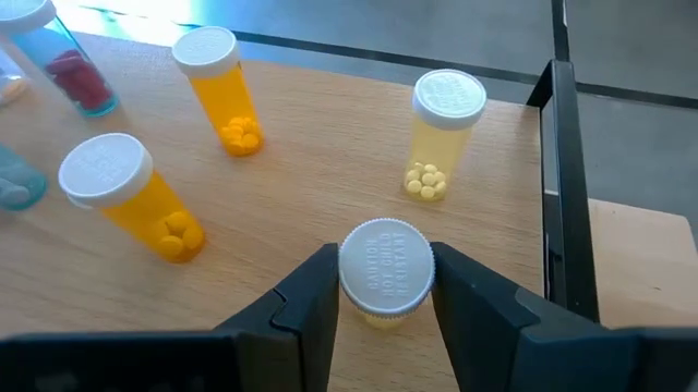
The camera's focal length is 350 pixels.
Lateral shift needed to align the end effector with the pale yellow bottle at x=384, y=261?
0.3cm left.
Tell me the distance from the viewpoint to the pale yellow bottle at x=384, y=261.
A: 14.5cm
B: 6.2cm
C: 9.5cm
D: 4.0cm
C
